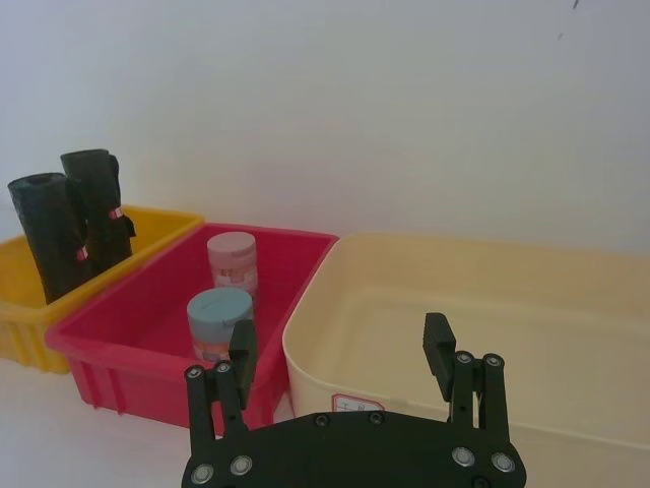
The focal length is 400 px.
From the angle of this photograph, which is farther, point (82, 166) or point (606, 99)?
point (82, 166)

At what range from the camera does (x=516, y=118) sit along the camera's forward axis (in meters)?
0.416

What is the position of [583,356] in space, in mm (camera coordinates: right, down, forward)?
(243, 106, 374)

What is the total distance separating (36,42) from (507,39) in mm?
605

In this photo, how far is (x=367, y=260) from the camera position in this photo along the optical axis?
17.94 inches

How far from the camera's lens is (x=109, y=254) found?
1.496 ft

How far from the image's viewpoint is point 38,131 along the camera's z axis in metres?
0.617

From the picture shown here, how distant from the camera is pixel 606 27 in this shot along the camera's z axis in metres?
0.364

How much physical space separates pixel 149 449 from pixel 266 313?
0.572 ft

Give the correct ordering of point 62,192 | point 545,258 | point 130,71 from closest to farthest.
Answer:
point 62,192 → point 545,258 → point 130,71

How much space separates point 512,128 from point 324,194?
229 millimetres

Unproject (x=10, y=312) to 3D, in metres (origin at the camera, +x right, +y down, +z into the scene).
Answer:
(-0.259, 0.056, 0.324)

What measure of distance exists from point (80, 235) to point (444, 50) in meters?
0.411

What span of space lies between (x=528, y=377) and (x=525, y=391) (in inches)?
0.70

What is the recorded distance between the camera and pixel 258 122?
506 mm

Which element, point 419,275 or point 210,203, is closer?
point 419,275

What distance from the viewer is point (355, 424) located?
113mm

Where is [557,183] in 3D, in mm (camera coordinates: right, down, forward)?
(249, -66, 429)

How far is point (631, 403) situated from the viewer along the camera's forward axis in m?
0.328

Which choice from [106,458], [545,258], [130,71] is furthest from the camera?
[130,71]

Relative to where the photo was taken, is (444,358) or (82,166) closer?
(444,358)

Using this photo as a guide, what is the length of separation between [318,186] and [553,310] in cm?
30.6

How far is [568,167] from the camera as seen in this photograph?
419 millimetres
